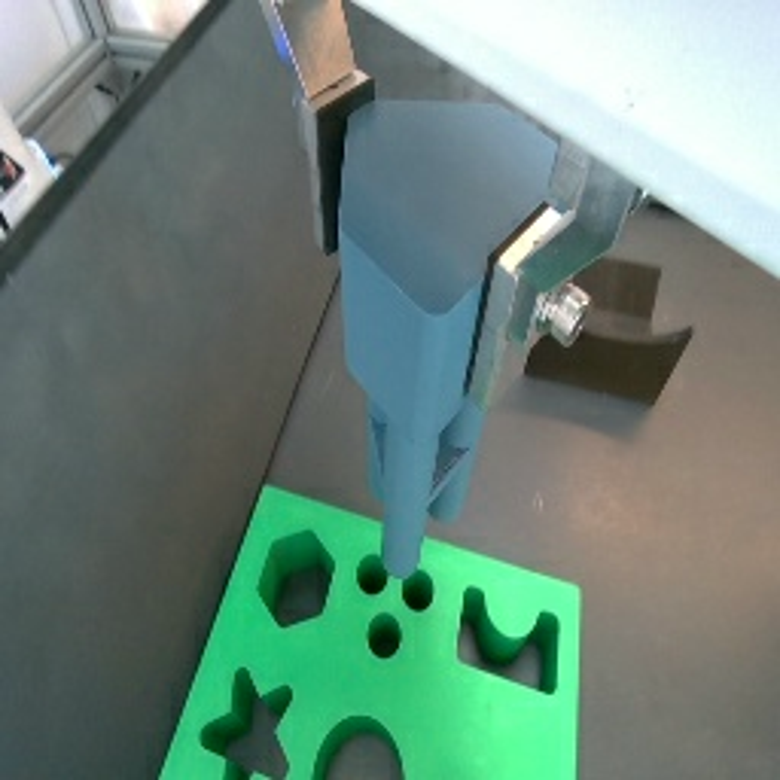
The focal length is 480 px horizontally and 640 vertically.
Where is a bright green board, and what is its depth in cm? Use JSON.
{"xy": [370, 644], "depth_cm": 32.2}
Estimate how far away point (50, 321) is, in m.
0.317
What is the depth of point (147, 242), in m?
0.375
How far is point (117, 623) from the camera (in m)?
0.314
